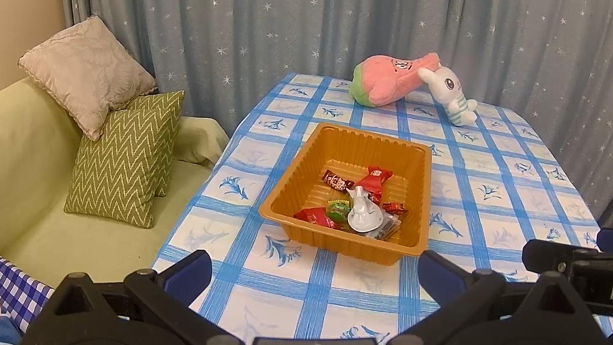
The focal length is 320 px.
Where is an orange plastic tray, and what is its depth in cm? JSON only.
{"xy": [343, 150], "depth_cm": 59.2}
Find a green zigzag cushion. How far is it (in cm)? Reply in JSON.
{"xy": [113, 173], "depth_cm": 83.5}
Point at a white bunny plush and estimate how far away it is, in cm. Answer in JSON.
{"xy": [442, 81], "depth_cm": 71.1}
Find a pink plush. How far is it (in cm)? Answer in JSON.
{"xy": [383, 79], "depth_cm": 74.7}
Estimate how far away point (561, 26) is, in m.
0.737
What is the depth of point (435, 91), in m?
0.727
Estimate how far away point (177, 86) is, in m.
1.170
